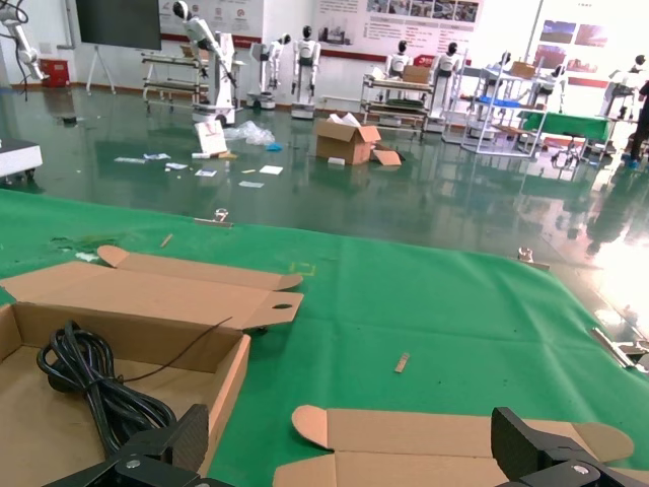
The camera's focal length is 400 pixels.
[INFO] the surface at (570, 21) camera distance: 5.22 meters
[INFO] farther-by the surface at (67, 73) vs the surface at (629, 253): 3.27 meters
[INFO] estimated 3D distance, the surface at (570, 21) to the surface at (244, 85): 4.75 meters
[INFO] depth reading for the surface at (133, 30): 6.13 meters
[INFO] distance camera to the surface at (308, 120): 6.52 meters
[INFO] true distance the surface at (629, 253) to the surface at (255, 208): 2.83 meters
[INFO] extra depth of the surface at (244, 85) over the surface at (255, 208): 3.51 meters
